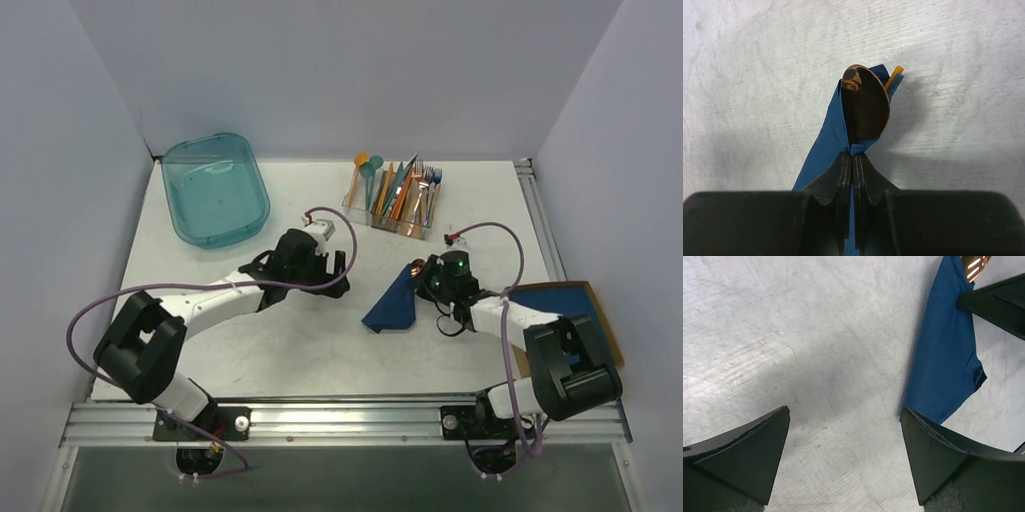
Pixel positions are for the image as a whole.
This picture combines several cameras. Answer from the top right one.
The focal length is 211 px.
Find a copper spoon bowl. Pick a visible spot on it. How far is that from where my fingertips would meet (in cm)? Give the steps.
Where the fingertips would meet: pixel (848, 153), depth ≈ 14.9 cm
Copper spoon bowl: pixel (865, 105), depth ≈ 13.0 cm
Forward = object depth − fingertip depth = 13.0 − 14.9 = -1.9 cm
Right of the fingertips ≈ 1.1 cm
Down from the fingertips ≈ -3.2 cm
Total distance = √(forward² + right² + down²) = √((-1.9)² + 1.1² + (-3.2)²) = 3.9 cm
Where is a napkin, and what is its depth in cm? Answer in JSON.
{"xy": [826, 140], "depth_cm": 15.6}
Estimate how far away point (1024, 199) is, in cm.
12.5
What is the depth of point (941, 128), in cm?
14.6
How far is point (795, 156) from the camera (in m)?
0.217
